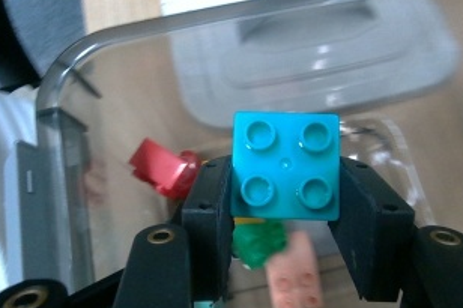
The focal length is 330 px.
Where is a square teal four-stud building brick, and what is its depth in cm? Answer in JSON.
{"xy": [284, 181], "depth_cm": 10.1}
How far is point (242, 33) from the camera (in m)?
0.286
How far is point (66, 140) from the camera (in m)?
0.140
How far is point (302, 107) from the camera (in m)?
0.270
